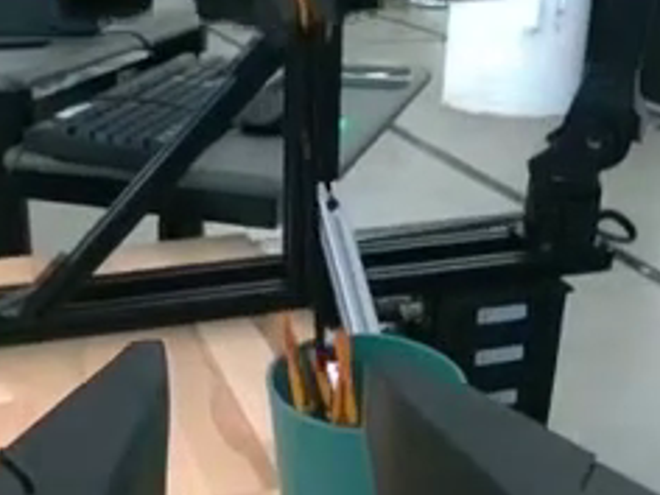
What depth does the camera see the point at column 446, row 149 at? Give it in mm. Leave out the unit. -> 3981
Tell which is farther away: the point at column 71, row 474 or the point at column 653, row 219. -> point at column 653, row 219
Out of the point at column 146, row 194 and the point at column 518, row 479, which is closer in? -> point at column 518, row 479
